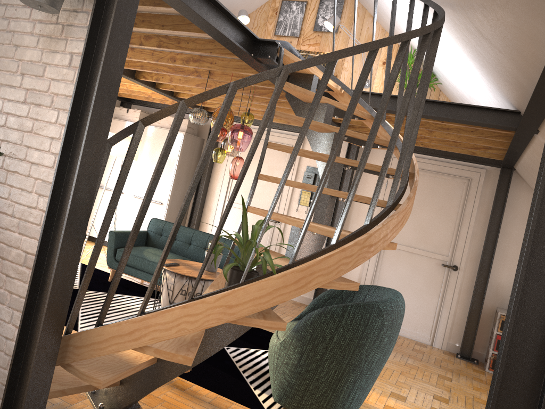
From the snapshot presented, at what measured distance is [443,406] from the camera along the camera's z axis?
4010mm

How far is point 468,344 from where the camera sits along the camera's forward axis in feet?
18.7

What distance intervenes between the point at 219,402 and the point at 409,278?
3.63m

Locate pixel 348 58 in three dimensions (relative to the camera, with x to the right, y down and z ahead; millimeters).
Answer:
(1080, -1775, 6668)

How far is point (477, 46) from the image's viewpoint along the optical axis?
3384 mm

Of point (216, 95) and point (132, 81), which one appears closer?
point (216, 95)

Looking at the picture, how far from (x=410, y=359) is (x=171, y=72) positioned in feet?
13.0

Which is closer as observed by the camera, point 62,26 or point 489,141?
point 62,26

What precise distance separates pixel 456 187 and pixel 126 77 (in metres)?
4.24

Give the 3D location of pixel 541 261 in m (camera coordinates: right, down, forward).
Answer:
(0.81, 0.23, 1.42)

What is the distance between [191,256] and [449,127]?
3247 millimetres

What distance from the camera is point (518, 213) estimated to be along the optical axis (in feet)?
18.7

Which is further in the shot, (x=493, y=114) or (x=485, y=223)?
(x=485, y=223)

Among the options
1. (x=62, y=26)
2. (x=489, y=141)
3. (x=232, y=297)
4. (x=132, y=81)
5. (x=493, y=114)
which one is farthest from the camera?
(x=132, y=81)

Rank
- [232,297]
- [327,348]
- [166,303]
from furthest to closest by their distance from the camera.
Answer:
1. [166,303]
2. [327,348]
3. [232,297]

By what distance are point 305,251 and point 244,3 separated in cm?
531

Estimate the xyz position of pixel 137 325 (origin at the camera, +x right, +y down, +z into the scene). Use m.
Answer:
(-0.62, 0.64, 2.16)

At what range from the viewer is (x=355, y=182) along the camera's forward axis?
7.89ft

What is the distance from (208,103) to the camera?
6.48 metres

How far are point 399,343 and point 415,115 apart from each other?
12.5 ft

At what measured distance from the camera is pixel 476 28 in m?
3.11

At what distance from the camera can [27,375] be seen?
2.17 m

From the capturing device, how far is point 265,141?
10.6ft
